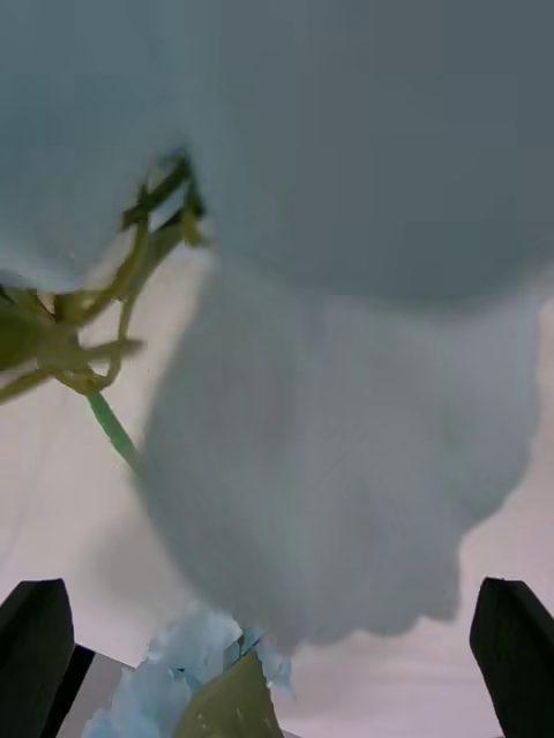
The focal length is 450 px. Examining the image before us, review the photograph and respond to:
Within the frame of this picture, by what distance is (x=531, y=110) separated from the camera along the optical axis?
99mm

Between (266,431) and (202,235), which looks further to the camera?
(266,431)

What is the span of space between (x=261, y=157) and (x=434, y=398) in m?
0.09

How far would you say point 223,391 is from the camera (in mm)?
163

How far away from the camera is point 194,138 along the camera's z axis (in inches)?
4.37

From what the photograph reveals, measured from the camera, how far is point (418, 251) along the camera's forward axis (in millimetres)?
122

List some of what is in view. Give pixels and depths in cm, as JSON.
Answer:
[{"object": "blurred blue petals", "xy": [346, 346], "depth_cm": 14.3}]

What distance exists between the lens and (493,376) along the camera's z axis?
0.460 feet

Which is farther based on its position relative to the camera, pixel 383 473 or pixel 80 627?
pixel 80 627

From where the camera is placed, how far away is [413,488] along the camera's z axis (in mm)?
174

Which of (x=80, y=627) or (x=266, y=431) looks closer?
(x=266, y=431)

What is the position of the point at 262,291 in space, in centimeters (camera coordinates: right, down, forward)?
(-0.4, -2.4, 13.7)

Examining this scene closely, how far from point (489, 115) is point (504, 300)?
48mm

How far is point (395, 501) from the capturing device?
0.592 ft

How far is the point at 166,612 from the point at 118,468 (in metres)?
0.13

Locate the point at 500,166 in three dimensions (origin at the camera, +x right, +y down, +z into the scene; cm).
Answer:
(5.4, -4.9, 10.7)

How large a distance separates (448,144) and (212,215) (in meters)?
0.06

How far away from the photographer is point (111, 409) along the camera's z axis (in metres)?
0.18
